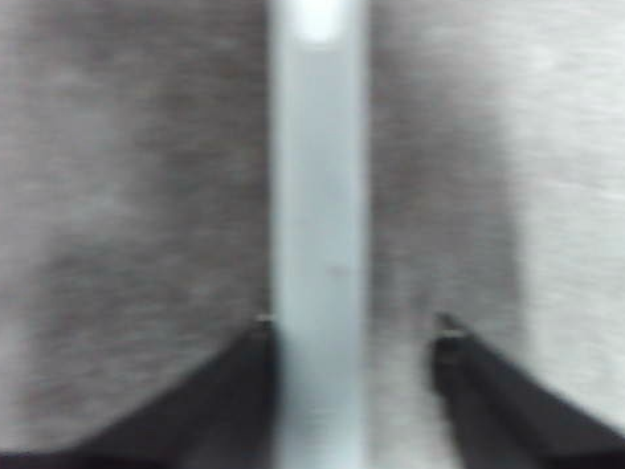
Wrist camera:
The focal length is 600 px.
How far into the scene is the handle seen at (317, 160), counting from the camera? Report lengths in inches. Roughly is fine.
Answer: approximately 5 inches
The surface at (526, 70) is it farther from camera than the surface at (310, 400)?
Answer: yes
Quick one: depth of the surface at (240, 151)? Report lengths in inches. Roughly is fine.
Answer: approximately 5 inches
Any idea how far the surface at (396, 239) is from the handle seen at (317, 160)? Report lengths in inches. Roughly is fine.
Answer: approximately 1 inch
how far is it the surface at (526, 70) to the surface at (415, 395)
Report lengths in inches. Roughly is fine.
Answer: approximately 3 inches
how far away is the surface at (525, 252) from the camera in this shot
Report lengths in inches. Roughly is fine.
Answer: approximately 6 inches
Measure the surface at (310, 400) to the surface at (179, 204), straight line. Report lengths in inches. Roughly is fine.
Answer: approximately 2 inches
